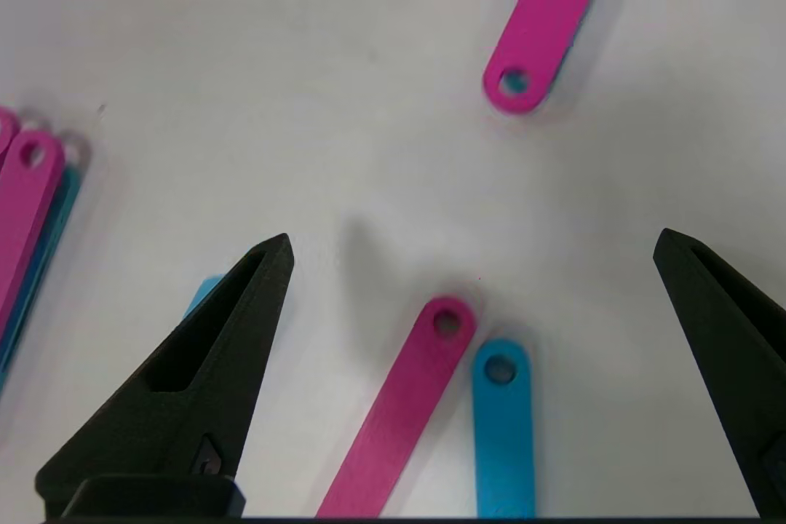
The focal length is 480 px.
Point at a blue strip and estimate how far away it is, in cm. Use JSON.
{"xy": [503, 423], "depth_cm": 14.3}
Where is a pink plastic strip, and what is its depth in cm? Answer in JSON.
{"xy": [435, 344], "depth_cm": 14.7}
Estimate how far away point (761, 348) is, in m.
0.083
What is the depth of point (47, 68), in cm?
18.1
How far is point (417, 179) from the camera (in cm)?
15.8
